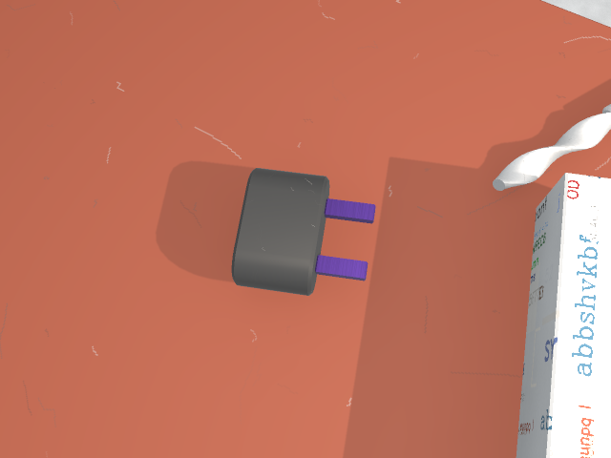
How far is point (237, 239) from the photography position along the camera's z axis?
0.224m

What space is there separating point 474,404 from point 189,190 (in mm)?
135

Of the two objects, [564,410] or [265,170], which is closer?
[564,410]

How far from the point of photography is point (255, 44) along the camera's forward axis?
0.896 ft

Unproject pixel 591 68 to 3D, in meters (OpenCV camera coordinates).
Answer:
(0.117, -0.066, 0.258)

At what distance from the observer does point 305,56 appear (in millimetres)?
269

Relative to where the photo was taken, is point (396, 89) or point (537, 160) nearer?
point (537, 160)

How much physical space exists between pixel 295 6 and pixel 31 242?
150 mm

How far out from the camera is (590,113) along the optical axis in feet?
0.826

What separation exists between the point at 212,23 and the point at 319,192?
0.104 m

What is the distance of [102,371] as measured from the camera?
0.236 metres

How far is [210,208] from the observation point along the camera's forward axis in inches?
9.92

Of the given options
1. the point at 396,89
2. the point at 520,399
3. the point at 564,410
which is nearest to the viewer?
the point at 564,410

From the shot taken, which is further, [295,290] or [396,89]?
[396,89]

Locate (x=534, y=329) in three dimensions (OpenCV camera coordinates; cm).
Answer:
(7.9, 3.5, 21.7)

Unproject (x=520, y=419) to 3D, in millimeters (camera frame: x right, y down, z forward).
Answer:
(74, 65, 217)

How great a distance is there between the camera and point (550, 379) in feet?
0.622

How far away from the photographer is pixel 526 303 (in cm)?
23.1

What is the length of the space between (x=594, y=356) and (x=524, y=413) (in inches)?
1.43

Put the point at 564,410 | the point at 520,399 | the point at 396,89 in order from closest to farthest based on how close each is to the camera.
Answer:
the point at 564,410, the point at 520,399, the point at 396,89

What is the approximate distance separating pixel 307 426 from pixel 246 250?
2.61 inches

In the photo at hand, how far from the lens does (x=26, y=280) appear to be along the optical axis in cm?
24.9

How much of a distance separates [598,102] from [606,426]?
13.2 centimetres
